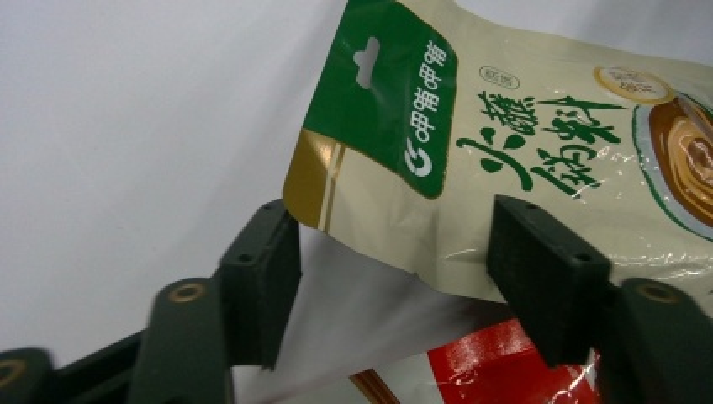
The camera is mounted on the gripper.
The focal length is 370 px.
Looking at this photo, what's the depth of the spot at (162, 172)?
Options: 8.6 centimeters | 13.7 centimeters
13.7 centimeters
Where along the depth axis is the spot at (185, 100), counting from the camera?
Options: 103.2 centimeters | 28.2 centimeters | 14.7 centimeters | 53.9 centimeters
14.7 centimeters
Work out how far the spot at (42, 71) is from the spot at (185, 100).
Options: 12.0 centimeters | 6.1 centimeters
6.1 centimeters
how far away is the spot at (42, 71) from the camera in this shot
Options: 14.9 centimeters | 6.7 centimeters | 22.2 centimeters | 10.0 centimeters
14.9 centimeters
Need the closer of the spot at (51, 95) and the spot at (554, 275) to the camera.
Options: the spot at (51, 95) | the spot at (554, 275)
the spot at (554, 275)
